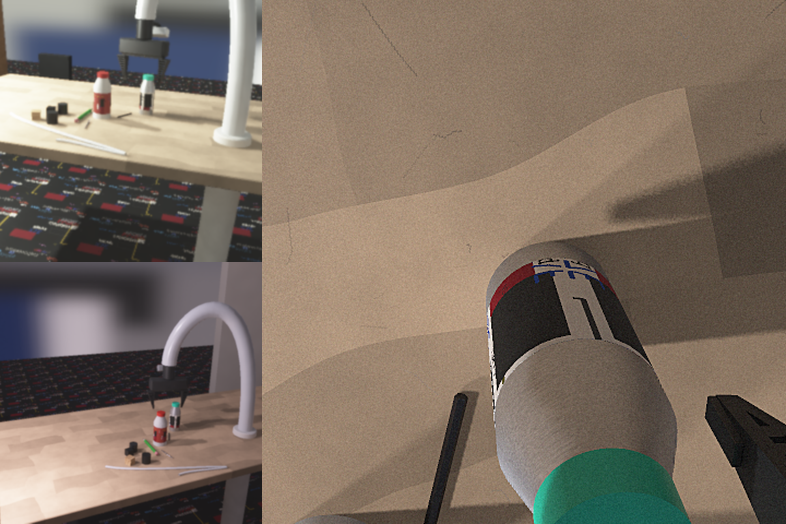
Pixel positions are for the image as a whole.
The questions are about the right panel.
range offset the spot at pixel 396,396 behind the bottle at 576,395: 9.8 cm.
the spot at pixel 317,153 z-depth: 21.5 cm.
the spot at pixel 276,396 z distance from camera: 24.5 cm.
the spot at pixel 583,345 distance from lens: 16.6 cm.
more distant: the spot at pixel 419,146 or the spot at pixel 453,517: The spot at pixel 453,517.
